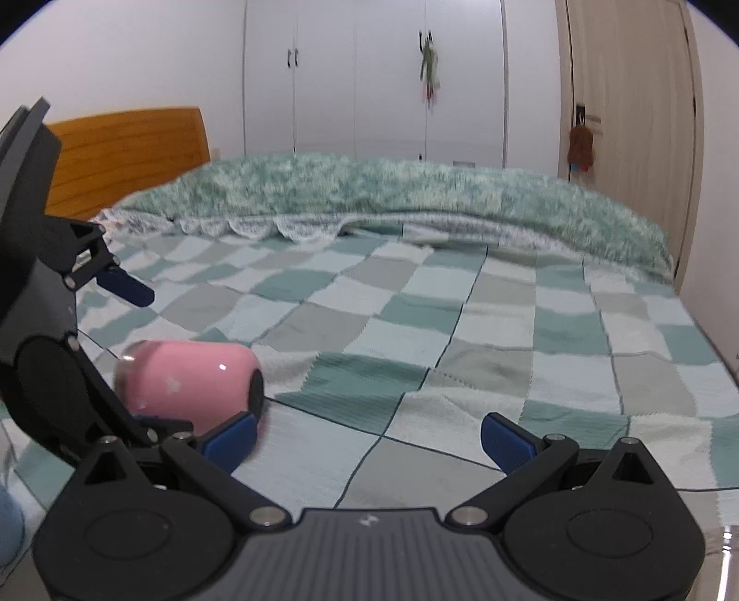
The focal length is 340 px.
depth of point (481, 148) Roughly 1.545m
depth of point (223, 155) Roughly 1.872m
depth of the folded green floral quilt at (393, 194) Roughly 0.731m
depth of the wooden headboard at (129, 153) Roughly 1.182m
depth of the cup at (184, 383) Roughly 0.214m
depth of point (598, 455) Roughly 0.077m
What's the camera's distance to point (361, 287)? Roughly 0.493m
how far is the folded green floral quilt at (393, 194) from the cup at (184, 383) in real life Roughly 0.651m
